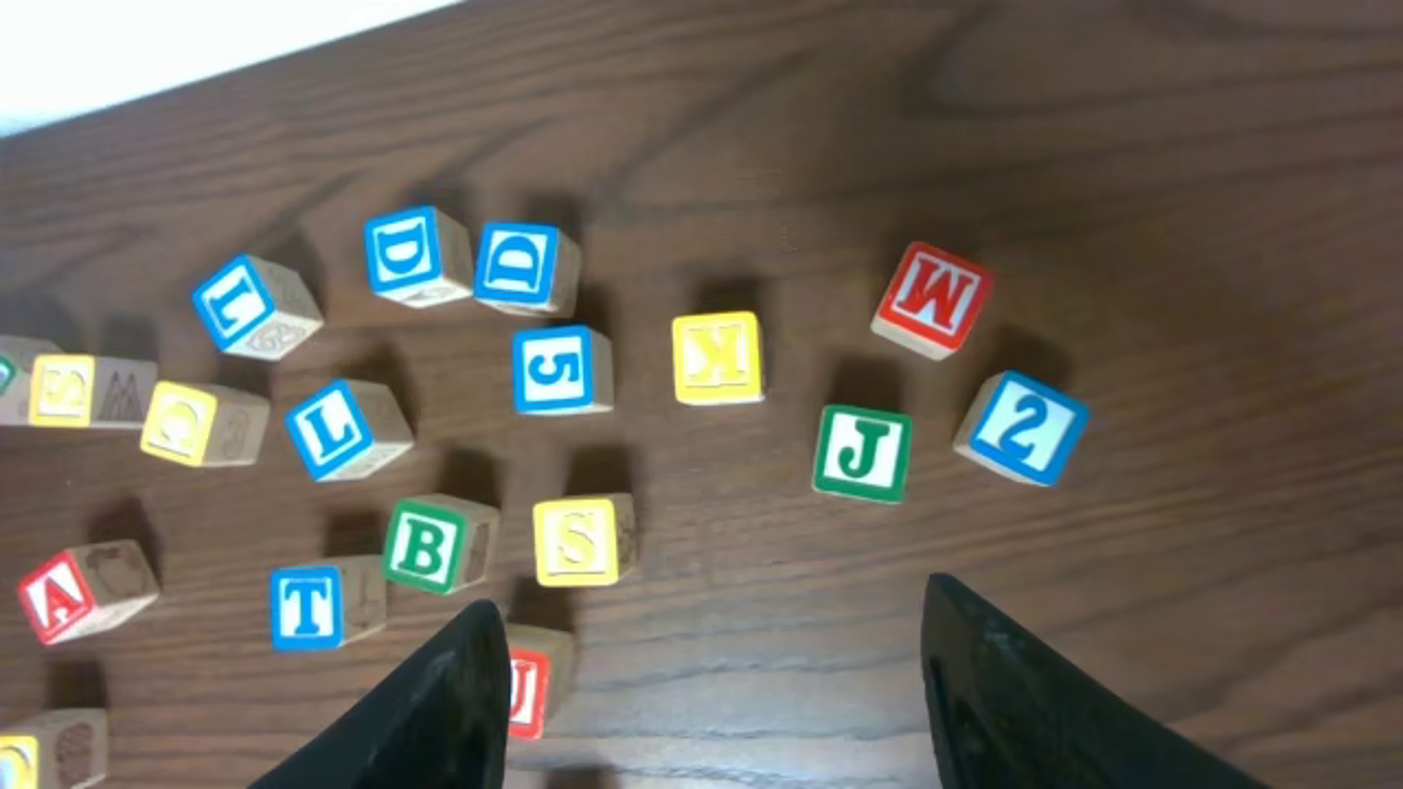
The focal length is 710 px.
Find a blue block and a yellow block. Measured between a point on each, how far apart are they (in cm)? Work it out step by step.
Blue block: pixel (303, 588), depth ≈ 27.1 cm
Yellow block: pixel (717, 375), depth ≈ 25.1 cm
Difference across the image ≈ 17.7 cm
Depth difference = 27.1 - 25.1 = 2.0 cm
Distance = √(difference across the image² + depth difference²) = √(17.7² + 2.0²) = 17.8 cm
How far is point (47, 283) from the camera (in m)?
0.338
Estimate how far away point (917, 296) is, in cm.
24.1
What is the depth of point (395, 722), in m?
0.064
